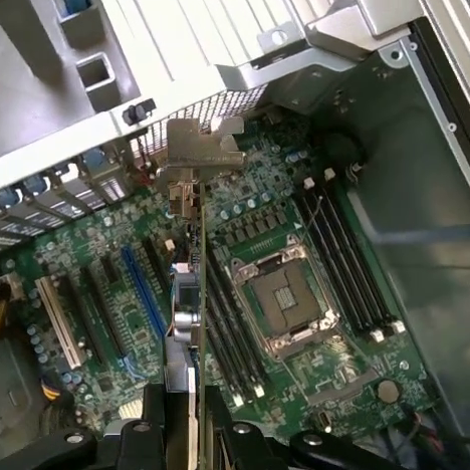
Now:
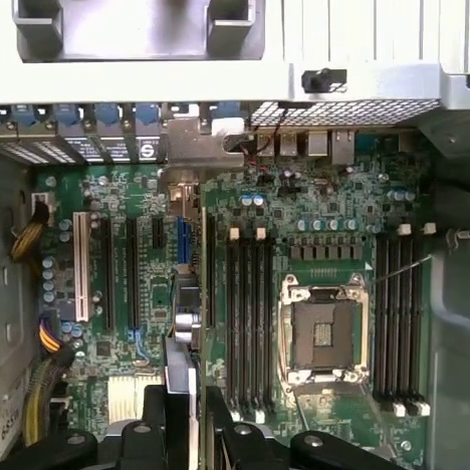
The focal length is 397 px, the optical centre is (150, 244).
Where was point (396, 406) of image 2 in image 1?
[373, 333]
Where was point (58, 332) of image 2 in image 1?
[62, 385]
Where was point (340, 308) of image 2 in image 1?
[290, 269]
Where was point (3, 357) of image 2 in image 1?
[13, 419]
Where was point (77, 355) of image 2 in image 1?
[86, 398]
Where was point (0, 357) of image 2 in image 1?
[9, 419]
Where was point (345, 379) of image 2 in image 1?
[321, 327]
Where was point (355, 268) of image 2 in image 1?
[287, 231]
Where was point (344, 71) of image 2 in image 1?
[151, 100]
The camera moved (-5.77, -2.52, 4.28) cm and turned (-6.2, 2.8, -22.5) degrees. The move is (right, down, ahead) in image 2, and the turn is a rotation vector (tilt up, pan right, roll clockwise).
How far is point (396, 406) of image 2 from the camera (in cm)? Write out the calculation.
Match in image 1: (373, 333)
Lens distortion: small
Without the rotation = (373, 333) rotated by (6.2, -2.8, 22.5) degrees = (303, 359)
Parallax in x = 303 - 396 = -93 px
Pixels from centre = 303 - 150 = 153 px
Depth = (focal length * move right - pixels from centre * move ahead) / parallax = (397 * (-5.77) - 153 * 4.28) / (-93) = (-2290.69 - 654.84) / (-93) = -2945.53 / (-93) = 31.7 cm
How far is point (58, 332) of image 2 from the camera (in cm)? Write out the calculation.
Match in image 1: (62, 385)
Lens distortion: small
Without the rotation = (62, 385) rotated by (6.2, -2.8, 22.5) degrees = (6, 294)
Parallax in x = 6 - 58 = -52 px
Pixels from centre = 6 - 150 = -144 px
Depth = (focal length * move right - pixels from centre * move ahead) / parallax = (397 * (-5.77) - (-144) * 4.28) / (-52) = (-2290.69 - (-616.32)) / (-52) = -1674.37 / (-52) = 32.2 cm
